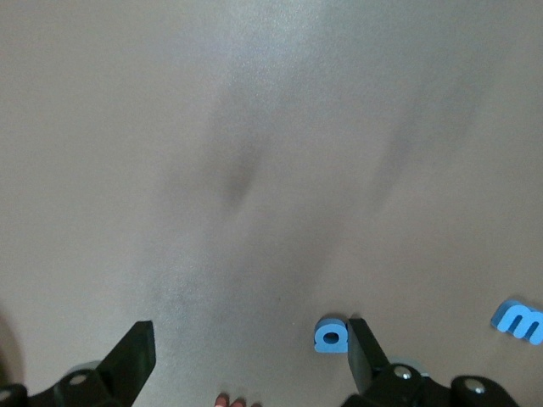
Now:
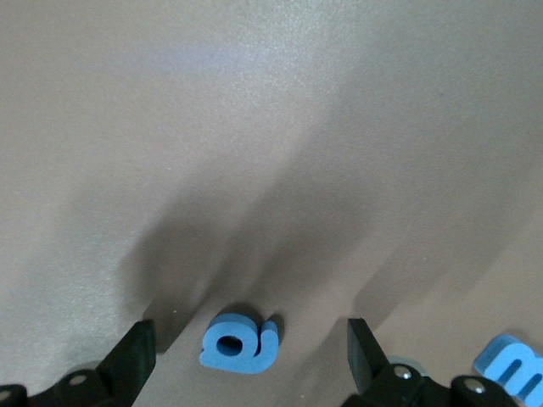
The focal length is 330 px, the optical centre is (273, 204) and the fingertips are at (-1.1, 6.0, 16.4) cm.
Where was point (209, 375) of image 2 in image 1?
[321, 357]
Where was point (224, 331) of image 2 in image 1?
[326, 330]
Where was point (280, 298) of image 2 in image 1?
[355, 305]
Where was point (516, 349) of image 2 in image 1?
[516, 309]
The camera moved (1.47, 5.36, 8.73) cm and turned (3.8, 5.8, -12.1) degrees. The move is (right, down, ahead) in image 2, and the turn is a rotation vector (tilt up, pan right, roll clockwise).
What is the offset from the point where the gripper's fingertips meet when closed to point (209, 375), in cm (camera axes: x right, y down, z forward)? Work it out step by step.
Match in image 1: (321, 357)
Lens distortion: small
Corrected for the turn = (321, 357) rotated by (-3.8, -5.8, 12.1) degrees = (252, 387)
Disparity in x = 252 - 209 = 43 px
Pixels from centre = 252 - 273 = -21 px
Depth = (focal length * move right - pixels from centre * move ahead) / disparity = (330 * 1.47 - (-21) * 8.73) / 43 = (485.1 - (-183.33)) / 43 = 668.43 / 43 = 15.5 cm
Right of the camera = (x - centre x) * depth / focal length = (209 - 273) * 15.5 / 330 = -3.0 cm
Down from the camera = (y - centre y) * depth / focal length = (375 - 204) * 15.5 / 330 = 8.0 cm
Offset = (right, down, depth) - fingertips = (-3.0, 8.0, 15.5) - (-1.1, 6.0, 16.4) = (-1.9, 2.0, -0.9) cm
Would the fingertips close on that exact spot? no
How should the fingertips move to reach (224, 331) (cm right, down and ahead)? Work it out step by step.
Match in image 1: (326, 330)
Lens distortion: small
Corrected for the turn = (326, 330) rotated by (-3.8, -5.8, 12.1) degrees = (263, 360)
Disparity in x = 263 - 224 = 39 px
Pixels from centre = 263 - 273 = -10 px
Depth = (focal length * move right - pixels from centre * move ahead) / disparity = (330 * 1.47 - (-10) * 8.73) / 39 = (485.1 - (-87.3)) / 39 = 572.4 / 39 = 14.7 cm
Right of the camera = (x - centre x) * depth / focal length = (224 - 273) * 14.7 / 330 = -2.2 cm
Down from the camera = (y - centre y) * depth / focal length = (331 - 204) * 14.7 / 330 = 5.7 cm
Offset = (right, down, depth) - fingertips = (-2.2, 5.7, 14.7) - (-1.1, 6.0, 16.4) = (-1.1, -0.3, -1.7) cm
Would the fingertips close on that exact spot? yes
